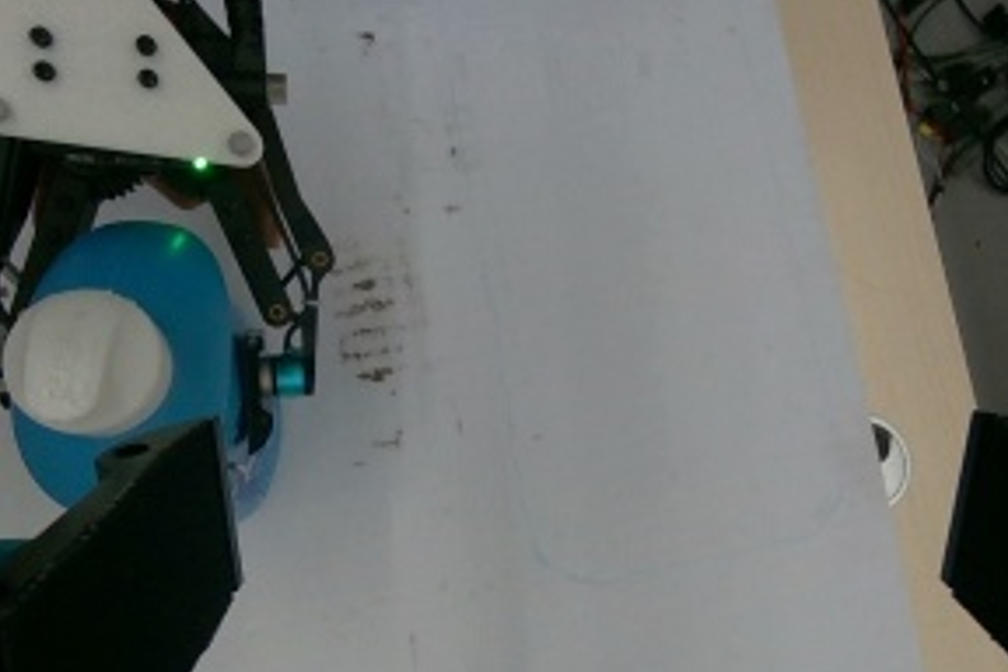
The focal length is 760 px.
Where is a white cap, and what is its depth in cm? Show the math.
Position in the image: (85, 365)
Edge pixels: (89, 288), (89, 435)
Apparent size = 435 − 288 = 147 px
Real size ≈ 3.2 cm
Distance = focal length × real size / apparent size = 760 × 3.2 / 147 = 16.5 cm
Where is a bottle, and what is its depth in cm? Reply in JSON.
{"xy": [141, 271], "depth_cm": 20.5}
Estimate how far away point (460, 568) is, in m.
0.364
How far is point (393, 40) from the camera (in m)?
0.400
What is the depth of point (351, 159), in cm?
38.5
